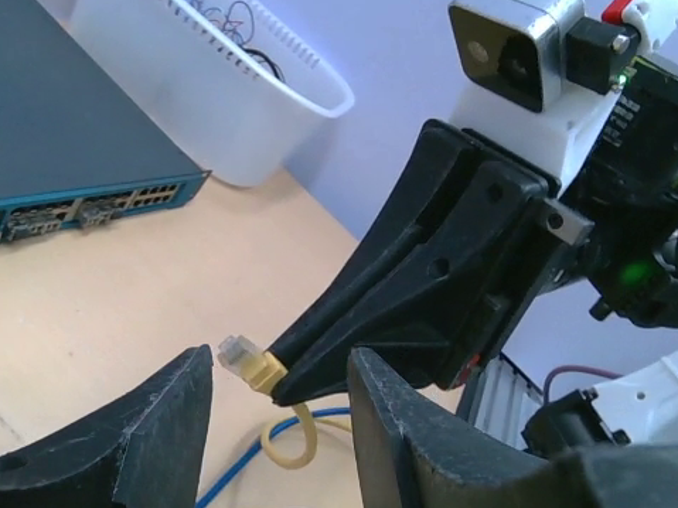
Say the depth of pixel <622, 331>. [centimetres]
Around 78.1 cm.
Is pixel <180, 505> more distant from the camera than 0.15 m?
No.
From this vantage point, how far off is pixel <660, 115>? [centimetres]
Around 24.2 cm.
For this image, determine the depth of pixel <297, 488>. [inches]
Around 15.7 in.
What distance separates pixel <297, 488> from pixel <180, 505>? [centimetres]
Around 32.3 cm.
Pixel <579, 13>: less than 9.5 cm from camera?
No.
